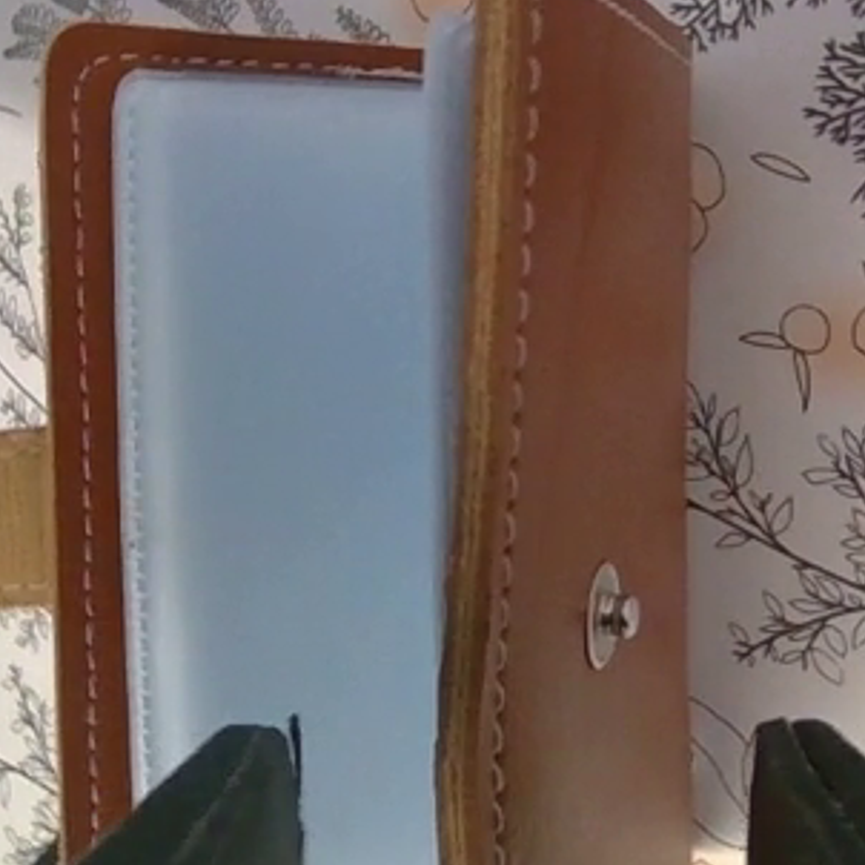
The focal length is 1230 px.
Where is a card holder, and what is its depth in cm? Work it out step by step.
Position in the image: (370, 224)
Edges: (57, 477), (684, 474)
Apparent span = sqrt((684 - 57)^2 + (477 - 474)^2) = 627 px
Real span ≈ 6.9 cm
Depth = focal length * real span / apparent span = 1230 * 6.9 / 627 = 13.5 cm
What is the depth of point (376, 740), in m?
0.13
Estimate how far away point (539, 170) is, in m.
0.10
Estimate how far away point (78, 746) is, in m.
0.12
